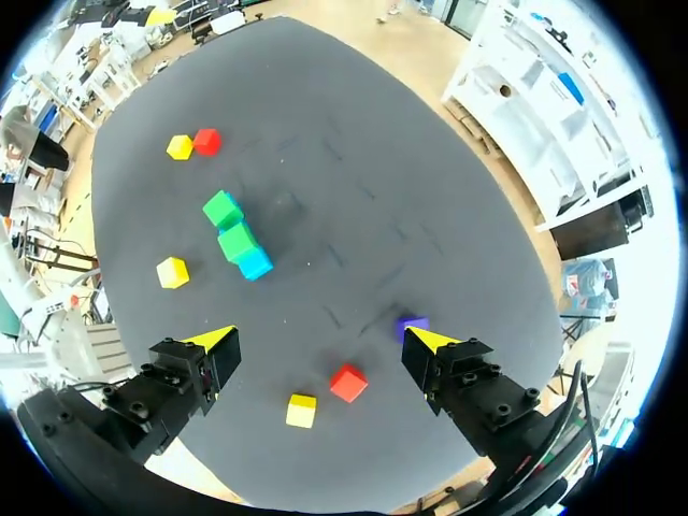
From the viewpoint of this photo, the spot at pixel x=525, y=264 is 273 mm away.
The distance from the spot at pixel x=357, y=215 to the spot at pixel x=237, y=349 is 219 mm.
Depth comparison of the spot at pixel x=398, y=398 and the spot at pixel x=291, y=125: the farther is the spot at pixel x=291, y=125.
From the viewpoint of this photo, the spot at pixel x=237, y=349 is 103 mm away.
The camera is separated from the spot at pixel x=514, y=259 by 274 mm.
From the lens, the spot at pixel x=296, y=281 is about 266 mm away.
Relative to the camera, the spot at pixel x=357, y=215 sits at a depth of 282 mm.
